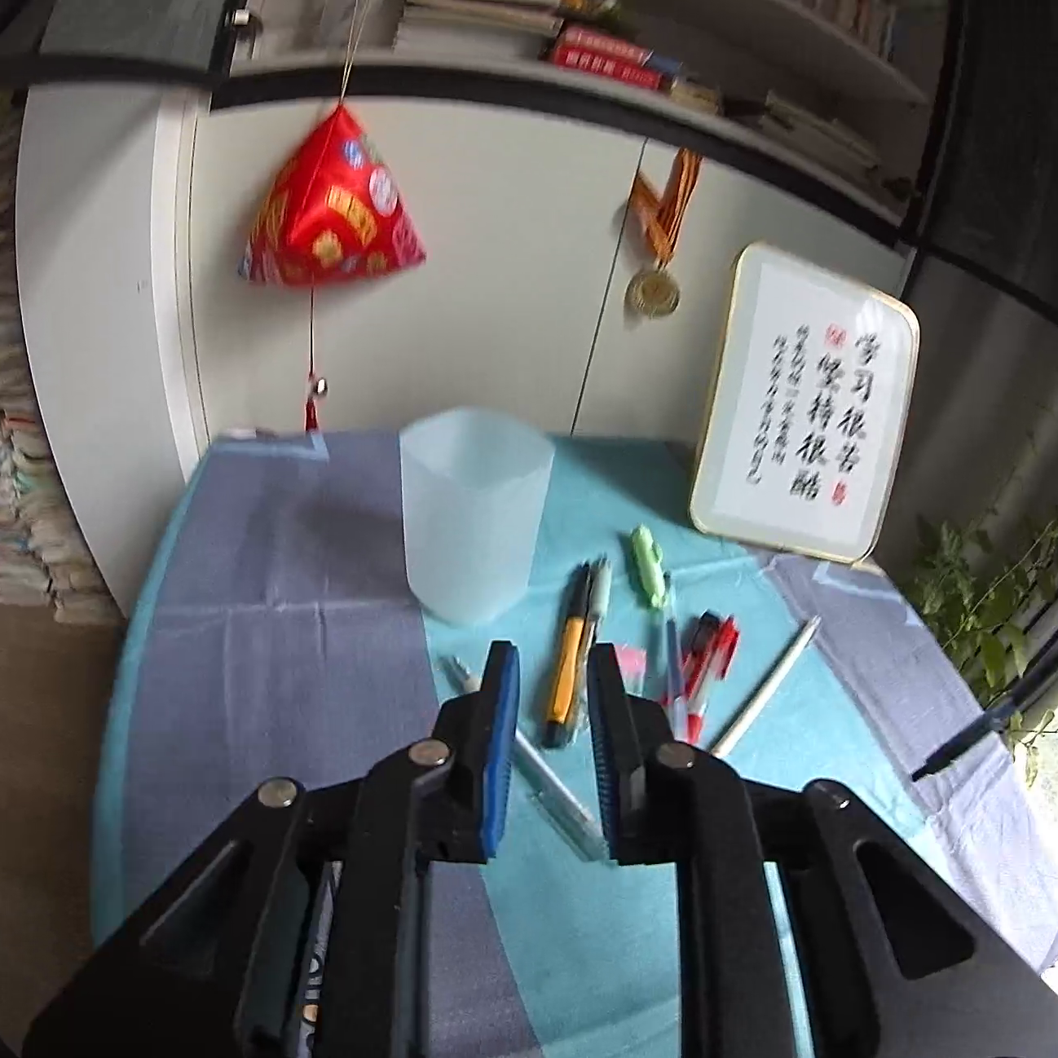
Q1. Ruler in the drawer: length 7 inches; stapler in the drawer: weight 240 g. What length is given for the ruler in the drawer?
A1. 7 inches

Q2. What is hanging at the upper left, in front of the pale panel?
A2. A red pyramid-shaped ornament

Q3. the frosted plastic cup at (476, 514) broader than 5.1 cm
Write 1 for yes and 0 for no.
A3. 1

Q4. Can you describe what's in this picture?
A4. A black two-jawed gripper reaches over a cloth-covered table with scattered pens and a frosted container, with a red hanging ornament, a medal and a framed sign with Chinese writing behind.

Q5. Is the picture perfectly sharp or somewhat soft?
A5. Somewhat soft

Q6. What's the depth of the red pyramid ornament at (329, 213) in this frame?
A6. 32.0 cm

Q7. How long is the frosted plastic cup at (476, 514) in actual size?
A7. 11.8 cm

